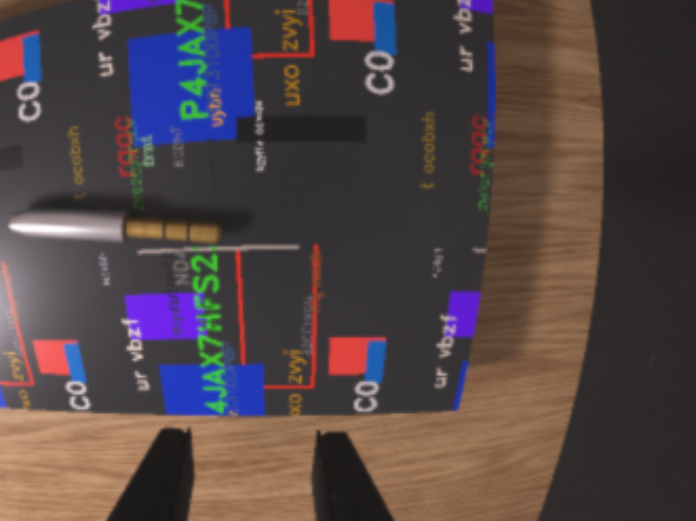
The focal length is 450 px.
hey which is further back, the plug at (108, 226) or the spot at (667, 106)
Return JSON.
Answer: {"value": "spot at (667, 106)"}
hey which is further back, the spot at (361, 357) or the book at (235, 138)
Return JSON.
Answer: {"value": "spot at (361, 357)"}
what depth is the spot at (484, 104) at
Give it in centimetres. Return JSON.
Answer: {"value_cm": 14.0}
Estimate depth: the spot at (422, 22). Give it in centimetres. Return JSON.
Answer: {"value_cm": 13.0}
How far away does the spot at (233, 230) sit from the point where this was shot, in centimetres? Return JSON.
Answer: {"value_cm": 14.0}
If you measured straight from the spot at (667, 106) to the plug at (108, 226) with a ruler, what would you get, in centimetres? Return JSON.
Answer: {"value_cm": 24.6}
